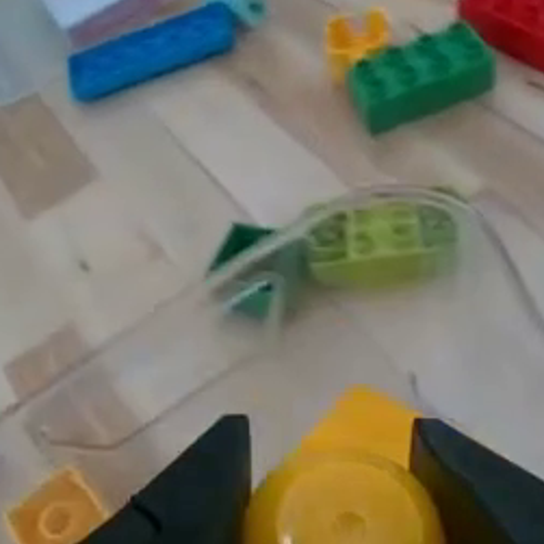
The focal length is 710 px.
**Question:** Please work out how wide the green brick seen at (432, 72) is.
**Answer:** approximately 37 millimetres

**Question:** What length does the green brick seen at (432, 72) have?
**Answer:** approximately 67 millimetres

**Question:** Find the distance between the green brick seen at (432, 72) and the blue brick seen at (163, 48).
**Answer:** approximately 164 millimetres

